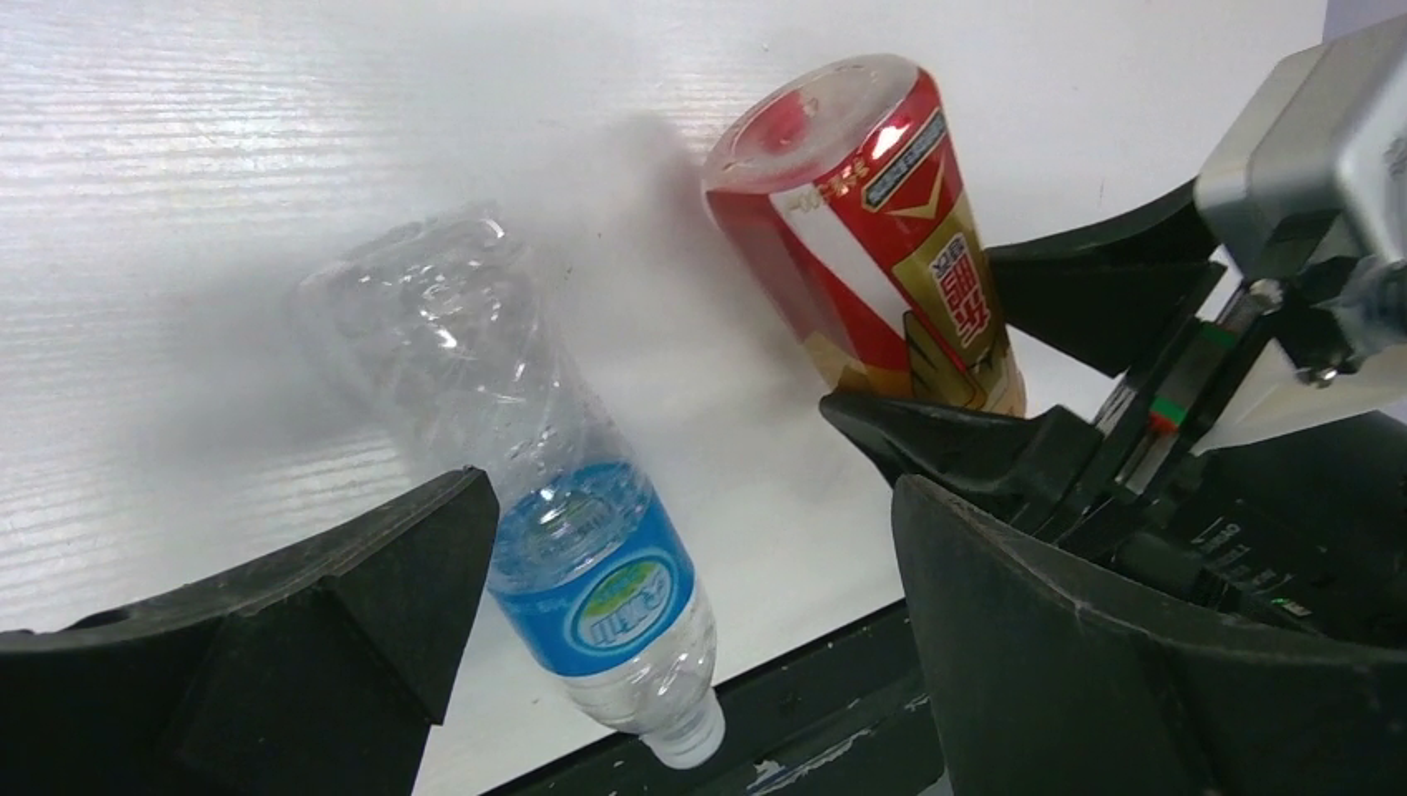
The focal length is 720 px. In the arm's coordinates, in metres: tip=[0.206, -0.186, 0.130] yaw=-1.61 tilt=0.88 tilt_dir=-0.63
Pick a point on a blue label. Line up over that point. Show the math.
Blue label: pixel (588, 621)
Where the gripper would land: (507, 397)
Gap right in the image ≈ 0.003 m
Gap up in the image ≈ -0.062 m
Image right, in the arm's axes = (cos(yaw), sin(yaw)) = (cos(-1.61), sin(-1.61)) = (-0.039, -0.999)
Image up, in the arm's axes = (-sin(yaw), cos(yaw)) = (0.999, -0.039)
Move = gap right × image right + gap up × image up = 0.003 × (-0.039, -0.999) + (-0.062) × (0.999, -0.039) = (-0.062, -0.001) m
Target = tip + move = (0.206, -0.186) + (-0.062, -0.001) = (0.144, -0.187) m
Distance to move = √((-0.062)² + (-0.001)²) = 0.062 m
Lined up before the move (within 0.02 m)? 0.062 ≥ 0.02, so no
